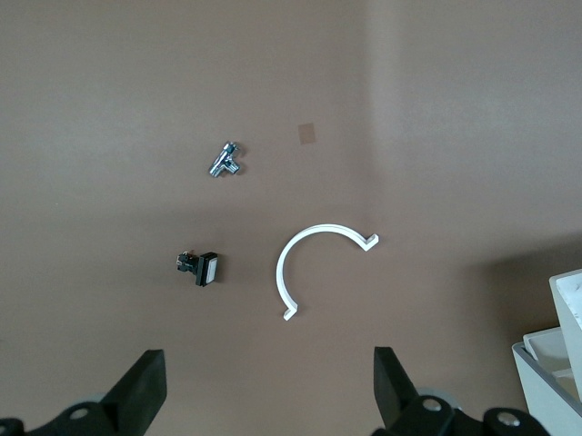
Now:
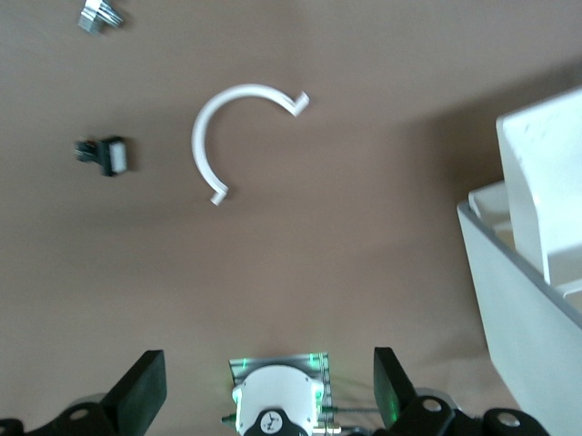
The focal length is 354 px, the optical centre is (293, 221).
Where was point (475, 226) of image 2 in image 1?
[532, 369]
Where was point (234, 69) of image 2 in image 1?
[319, 210]
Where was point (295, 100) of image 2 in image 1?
[367, 239]
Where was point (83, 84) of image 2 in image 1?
[197, 211]
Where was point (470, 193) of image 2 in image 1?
[525, 336]
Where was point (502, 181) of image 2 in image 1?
[556, 326]
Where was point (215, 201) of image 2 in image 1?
[286, 316]
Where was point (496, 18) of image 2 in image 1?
[539, 190]
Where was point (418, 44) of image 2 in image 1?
[473, 204]
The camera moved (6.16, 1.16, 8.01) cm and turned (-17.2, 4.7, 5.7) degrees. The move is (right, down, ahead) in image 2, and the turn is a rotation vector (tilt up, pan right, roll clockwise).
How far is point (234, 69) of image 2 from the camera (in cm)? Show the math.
Match in image 1: (319, 210)
Lens distortion: small
Without the rotation = (319, 210) rotated by (17.2, -4.7, -5.7) degrees = (284, 98)
Disparity in x = 284 - 234 = 50 px
Pixels from centre = 284 - 293 = -9 px
Depth = (focal length × move right - pixels from centre × move ahead) / disparity = (354 × 6.16 - (-9) × 8.01) / 50 = (2180.64 - (-72.09)) / 50 = 2252.73 / 50 = 45.1 cm
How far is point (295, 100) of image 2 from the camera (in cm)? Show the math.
Match in image 1: (367, 239)
Lens distortion: small
Without the rotation = (367, 239) rotated by (17.2, -4.7, -5.7) degrees = (335, 125)
Disparity in x = 335 - 295 = 40 px
Pixels from centre = 335 - 293 = 42 px
Depth = (focal length × move right - pixels from centre × move ahead) / disparity = (354 × 6.16 - 42 × 8.01) / 40 = (2180.64 - 336.42) / 40 = 1844.22 / 40 = 46.1 cm
